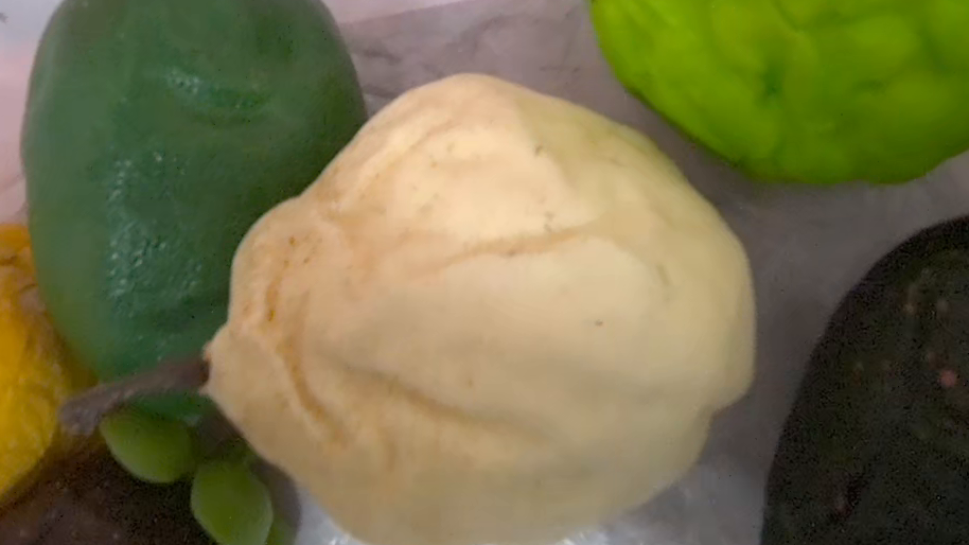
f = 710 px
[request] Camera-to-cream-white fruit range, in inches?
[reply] 3.5 inches from the camera.
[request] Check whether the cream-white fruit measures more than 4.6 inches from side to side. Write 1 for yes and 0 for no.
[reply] 0
